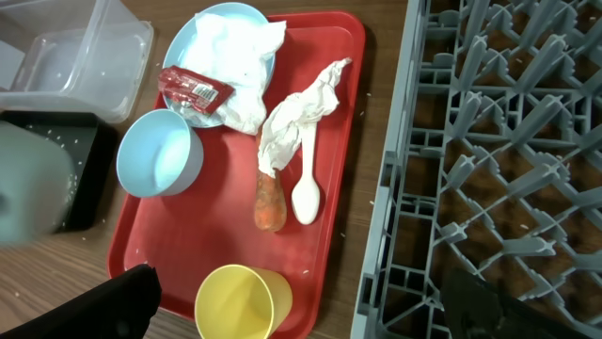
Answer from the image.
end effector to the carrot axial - 21.4 centimeters
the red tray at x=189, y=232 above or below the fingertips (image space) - above
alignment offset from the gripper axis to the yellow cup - left 5.7 centimeters, down 18.4 centimeters
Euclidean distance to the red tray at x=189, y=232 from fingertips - 33.4 centimeters
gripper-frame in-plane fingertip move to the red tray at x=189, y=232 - left 14.2 centimeters, down 16.7 centimeters
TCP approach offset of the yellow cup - 15.5 centimeters
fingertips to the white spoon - 25.5 centimeters
